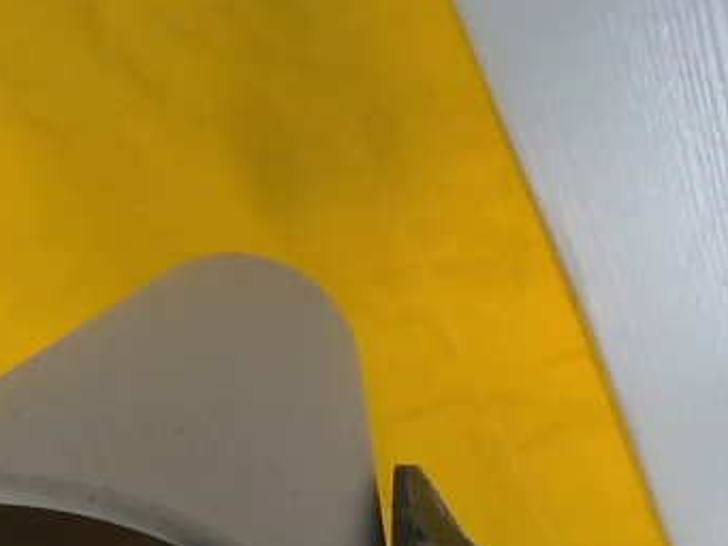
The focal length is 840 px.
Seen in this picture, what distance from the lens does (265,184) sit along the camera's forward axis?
287 millimetres

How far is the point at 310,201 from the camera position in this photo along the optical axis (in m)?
0.287

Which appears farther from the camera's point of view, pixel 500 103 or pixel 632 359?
pixel 632 359

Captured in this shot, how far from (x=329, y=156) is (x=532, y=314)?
0.087 metres

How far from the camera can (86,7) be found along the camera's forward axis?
0.275 metres

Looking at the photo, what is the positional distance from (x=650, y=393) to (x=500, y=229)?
8.3 centimetres

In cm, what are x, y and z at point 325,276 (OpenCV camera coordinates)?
(-1.3, 0.2, 29.5)

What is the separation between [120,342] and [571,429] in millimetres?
202

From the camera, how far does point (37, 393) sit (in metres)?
0.111

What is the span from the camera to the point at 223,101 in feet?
0.916

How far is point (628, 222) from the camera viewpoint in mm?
275

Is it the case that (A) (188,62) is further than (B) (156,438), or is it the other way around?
(A) (188,62)

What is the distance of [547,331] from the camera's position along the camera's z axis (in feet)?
0.954

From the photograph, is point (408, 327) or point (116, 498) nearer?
point (116, 498)

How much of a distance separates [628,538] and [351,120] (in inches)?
7.55

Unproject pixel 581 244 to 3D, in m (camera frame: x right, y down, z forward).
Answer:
(0.073, -0.009, 0.279)

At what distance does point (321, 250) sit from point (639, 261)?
0.353ft

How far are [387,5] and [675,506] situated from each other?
21.0 cm

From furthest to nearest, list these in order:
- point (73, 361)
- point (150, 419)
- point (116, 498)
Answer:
point (73, 361), point (150, 419), point (116, 498)

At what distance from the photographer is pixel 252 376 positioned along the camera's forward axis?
0.145 metres

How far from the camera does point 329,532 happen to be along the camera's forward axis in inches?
4.09

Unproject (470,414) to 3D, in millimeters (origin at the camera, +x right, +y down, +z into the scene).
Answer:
(40, 53, 307)

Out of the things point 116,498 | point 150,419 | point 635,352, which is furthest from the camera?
point 635,352
